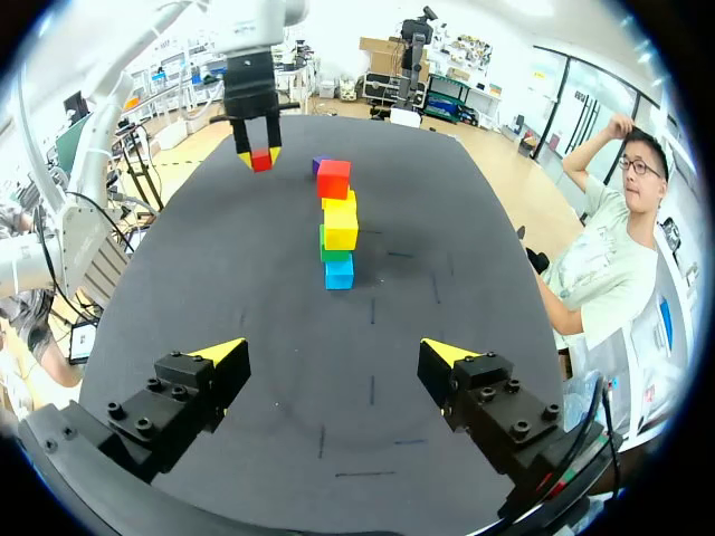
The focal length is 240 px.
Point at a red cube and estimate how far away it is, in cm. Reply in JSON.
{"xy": [333, 173], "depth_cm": 21.6}
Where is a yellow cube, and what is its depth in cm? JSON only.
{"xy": [341, 222], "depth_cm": 21.6}
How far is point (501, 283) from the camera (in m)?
0.292
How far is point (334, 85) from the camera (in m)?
2.942
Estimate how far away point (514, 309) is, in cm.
26.5
